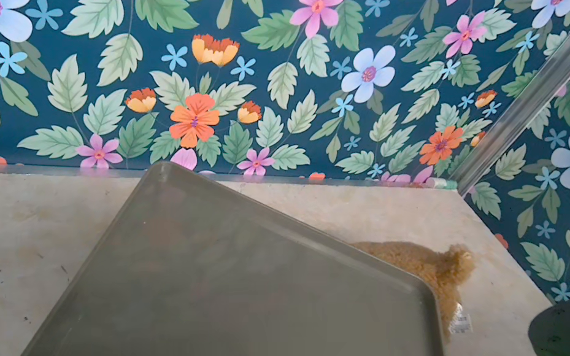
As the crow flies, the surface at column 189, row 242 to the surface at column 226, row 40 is 352 mm.
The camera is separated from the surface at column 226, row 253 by 236 mm.
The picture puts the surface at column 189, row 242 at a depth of 228 mm.
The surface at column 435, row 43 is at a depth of 662 mm.
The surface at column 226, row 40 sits 519 mm from the camera.
